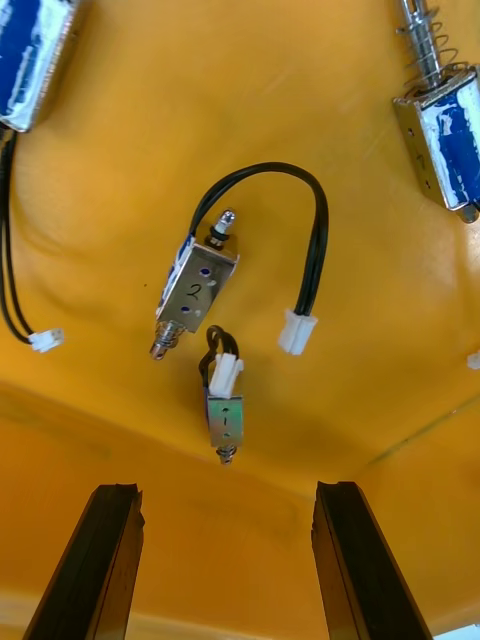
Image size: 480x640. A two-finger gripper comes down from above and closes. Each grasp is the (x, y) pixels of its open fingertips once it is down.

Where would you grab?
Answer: [[186, 227], [361, 288]]

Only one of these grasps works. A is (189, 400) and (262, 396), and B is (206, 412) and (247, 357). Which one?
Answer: A

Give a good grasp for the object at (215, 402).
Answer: [[180, 387], [269, 385]]

